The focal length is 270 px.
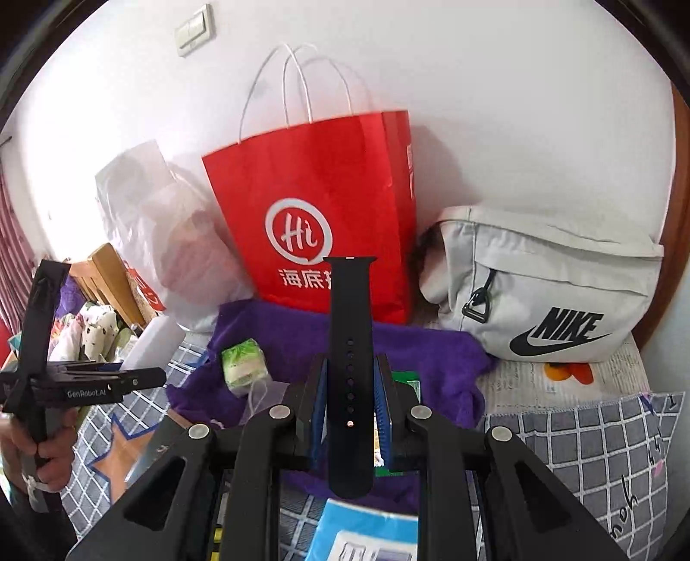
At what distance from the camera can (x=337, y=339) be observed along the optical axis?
0.119 metres

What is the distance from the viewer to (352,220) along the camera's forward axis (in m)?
0.261

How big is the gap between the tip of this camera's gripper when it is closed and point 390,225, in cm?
16.8

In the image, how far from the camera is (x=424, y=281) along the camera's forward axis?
0.316 m

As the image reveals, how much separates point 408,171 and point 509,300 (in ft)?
0.591

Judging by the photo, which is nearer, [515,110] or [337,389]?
[337,389]

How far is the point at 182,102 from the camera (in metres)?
0.311

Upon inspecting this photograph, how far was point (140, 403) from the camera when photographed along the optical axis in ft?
1.004

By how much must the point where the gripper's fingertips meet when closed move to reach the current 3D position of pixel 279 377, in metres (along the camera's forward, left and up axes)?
(0.193, 0.091, -0.071)

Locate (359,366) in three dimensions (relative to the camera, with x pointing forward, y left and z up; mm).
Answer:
(112, -4, -31)

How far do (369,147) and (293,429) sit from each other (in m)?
0.222

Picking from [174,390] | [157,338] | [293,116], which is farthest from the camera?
[293,116]

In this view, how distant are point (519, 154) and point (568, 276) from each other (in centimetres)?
16.7

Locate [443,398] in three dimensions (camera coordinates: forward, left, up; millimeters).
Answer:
(260, -101, -114)

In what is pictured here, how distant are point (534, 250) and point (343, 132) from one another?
8.47 inches

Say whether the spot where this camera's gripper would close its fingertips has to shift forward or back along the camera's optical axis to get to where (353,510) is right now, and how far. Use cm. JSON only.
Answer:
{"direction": "forward", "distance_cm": 2.1}

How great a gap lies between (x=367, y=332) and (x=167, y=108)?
21.52 inches

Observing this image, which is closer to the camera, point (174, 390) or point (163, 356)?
point (163, 356)

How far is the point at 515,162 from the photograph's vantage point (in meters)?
0.265

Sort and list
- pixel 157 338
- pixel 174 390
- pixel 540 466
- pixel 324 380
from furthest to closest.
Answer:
pixel 174 390 → pixel 157 338 → pixel 324 380 → pixel 540 466

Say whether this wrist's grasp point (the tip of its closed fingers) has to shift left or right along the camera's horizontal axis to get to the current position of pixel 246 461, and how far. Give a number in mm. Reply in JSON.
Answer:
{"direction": "left", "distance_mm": 27}

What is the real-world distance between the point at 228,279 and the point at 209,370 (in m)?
0.145

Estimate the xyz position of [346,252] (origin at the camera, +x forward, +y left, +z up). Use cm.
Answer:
(28.9, 0.4, 4.5)

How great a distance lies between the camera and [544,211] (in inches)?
11.30

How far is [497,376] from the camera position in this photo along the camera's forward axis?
0.277 metres

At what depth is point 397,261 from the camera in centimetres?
28.1

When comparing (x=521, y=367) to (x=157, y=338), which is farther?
(x=521, y=367)
